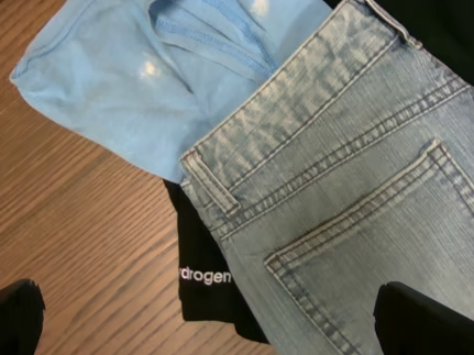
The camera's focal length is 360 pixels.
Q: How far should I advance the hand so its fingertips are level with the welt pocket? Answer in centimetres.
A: 11.1
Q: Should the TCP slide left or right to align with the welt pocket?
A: right
